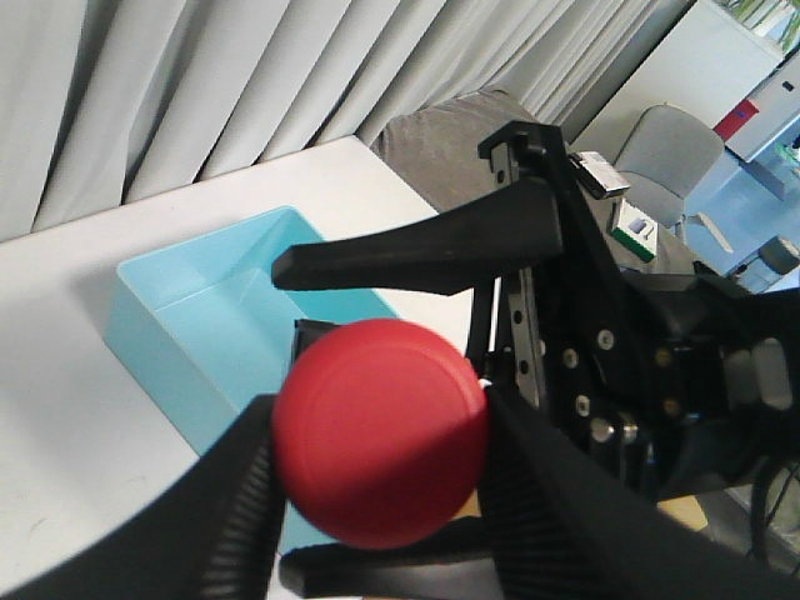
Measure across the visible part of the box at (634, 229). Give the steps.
Real span: about 12.5 cm
Opposite edges: (615, 214), (656, 246)
Apparent span = sqrt((656 - 615)^2 + (246 - 214)^2) = 52 px
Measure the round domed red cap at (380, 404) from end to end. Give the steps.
Real span: about 3.7 cm
Opposite edges: (380, 319), (380, 548)
Apparent span = 548 - 319 = 229 px
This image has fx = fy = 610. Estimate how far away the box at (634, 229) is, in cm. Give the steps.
Distance from the camera = focal length * real span / apparent span = 610 * 12.5 / 52 = 146.6 cm
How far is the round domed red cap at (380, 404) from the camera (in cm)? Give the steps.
Distance from the camera = focal length * real span / apparent span = 610 * 3.7 / 229 = 9.9 cm
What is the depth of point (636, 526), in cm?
7.2
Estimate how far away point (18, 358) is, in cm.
54.6
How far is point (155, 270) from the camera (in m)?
0.58
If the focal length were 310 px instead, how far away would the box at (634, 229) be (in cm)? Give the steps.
Distance from the camera = focal length * real span / apparent span = 310 * 12.5 / 52 = 74.5 cm
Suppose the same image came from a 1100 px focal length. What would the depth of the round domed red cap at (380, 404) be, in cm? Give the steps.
Distance from the camera = focal length * real span / apparent span = 1100 * 3.7 / 229 = 17.8 cm
